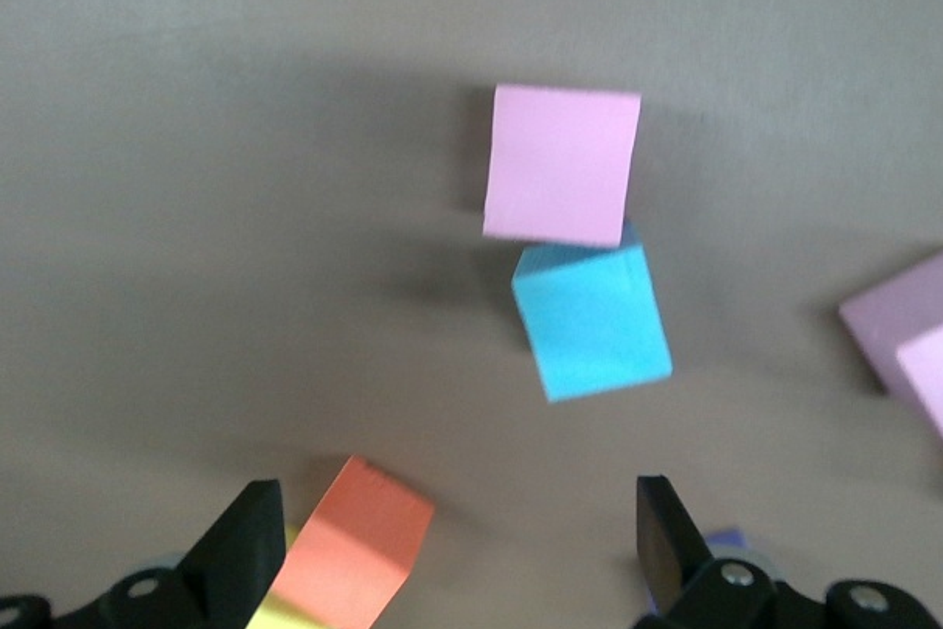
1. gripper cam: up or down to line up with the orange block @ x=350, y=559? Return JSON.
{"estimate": "down"}
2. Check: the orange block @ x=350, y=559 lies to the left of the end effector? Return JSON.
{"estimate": true}
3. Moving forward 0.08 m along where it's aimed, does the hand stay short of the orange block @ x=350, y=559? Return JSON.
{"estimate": true}
